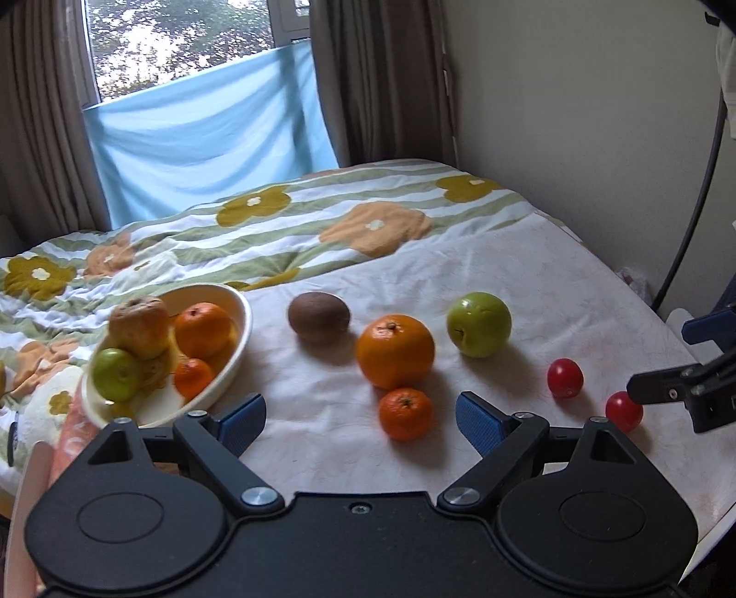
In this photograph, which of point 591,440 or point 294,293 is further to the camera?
point 294,293

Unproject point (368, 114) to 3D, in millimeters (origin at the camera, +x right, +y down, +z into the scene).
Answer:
(33, -880, 1284)

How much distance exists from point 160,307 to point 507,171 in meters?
1.225

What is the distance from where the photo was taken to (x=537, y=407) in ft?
0.764

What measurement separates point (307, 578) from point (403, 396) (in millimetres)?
188

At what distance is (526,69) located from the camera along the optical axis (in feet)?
2.550

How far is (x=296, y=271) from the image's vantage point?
2.366 ft

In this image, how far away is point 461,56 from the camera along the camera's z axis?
1.033 meters

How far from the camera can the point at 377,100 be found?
1.249m

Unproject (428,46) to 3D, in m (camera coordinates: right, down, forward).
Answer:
(0.285, -1.155, 1.084)

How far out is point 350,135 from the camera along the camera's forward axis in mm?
1379

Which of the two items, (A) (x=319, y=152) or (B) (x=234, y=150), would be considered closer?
(B) (x=234, y=150)

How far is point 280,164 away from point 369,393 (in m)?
1.474

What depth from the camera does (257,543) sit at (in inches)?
1.90

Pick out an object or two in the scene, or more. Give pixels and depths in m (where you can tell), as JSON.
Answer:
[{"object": "green apple", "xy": [480, 324], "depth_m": 0.254}, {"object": "flowered bedcover", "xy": [258, 221], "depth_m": 0.977}, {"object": "white cloth", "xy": [529, 258], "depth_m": 0.377}, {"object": "cream oval bowl", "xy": [239, 341]}, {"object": "brown kiwi", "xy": [319, 317], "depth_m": 0.301}, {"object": "small mandarin", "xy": [406, 413], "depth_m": 0.219}]

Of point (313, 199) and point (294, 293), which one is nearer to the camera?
point (294, 293)

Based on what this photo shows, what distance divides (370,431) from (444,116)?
145.9 centimetres

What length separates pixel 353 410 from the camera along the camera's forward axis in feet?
0.836
